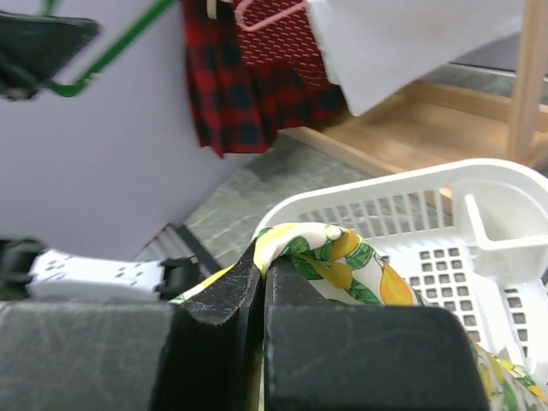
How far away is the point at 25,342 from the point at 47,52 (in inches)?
14.79

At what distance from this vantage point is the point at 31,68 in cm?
31.2

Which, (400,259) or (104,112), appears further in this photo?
(104,112)

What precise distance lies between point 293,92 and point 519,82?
447 mm

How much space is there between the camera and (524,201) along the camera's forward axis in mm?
422

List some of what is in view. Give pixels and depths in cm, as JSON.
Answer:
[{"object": "skirt", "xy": [342, 253], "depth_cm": 13.1}]

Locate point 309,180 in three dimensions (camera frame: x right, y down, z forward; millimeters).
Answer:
(66, -54, 772)

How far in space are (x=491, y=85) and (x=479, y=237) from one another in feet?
1.44

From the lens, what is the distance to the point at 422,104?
0.75m

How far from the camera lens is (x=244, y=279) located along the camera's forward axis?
95 mm

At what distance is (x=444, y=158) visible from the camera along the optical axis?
2.122 ft

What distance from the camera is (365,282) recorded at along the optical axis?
5.36 inches

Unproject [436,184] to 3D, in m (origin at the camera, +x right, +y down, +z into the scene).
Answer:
(0.219, -0.027, 0.472)

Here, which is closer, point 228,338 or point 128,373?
point 128,373

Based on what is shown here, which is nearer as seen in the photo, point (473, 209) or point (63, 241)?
point (473, 209)

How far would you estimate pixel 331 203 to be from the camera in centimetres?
53.2

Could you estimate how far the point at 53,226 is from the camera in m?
0.71

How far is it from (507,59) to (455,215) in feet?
1.44
